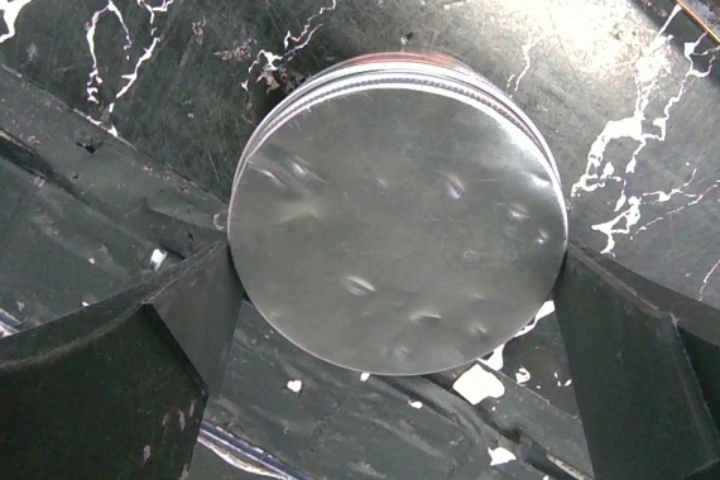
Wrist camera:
1. What is the current distance between the fingertips and the round silver lid at column 398, row 217 in centimeters? Digits only.
2.2
